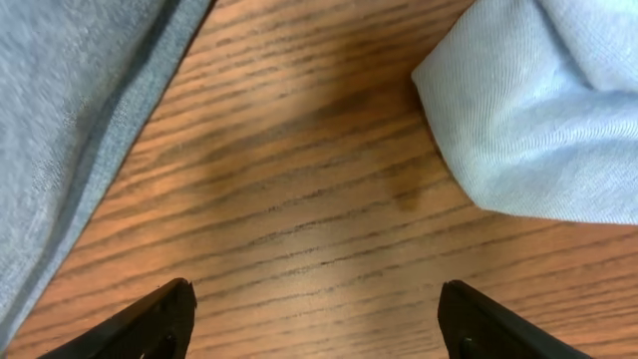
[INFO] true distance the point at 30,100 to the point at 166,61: 0.050 metres
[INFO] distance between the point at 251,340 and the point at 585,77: 0.156 metres
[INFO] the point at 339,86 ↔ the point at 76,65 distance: 0.084 metres
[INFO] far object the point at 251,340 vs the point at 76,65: The point at 251,340
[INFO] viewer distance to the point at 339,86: 0.102 metres
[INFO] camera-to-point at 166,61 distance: 0.101 metres
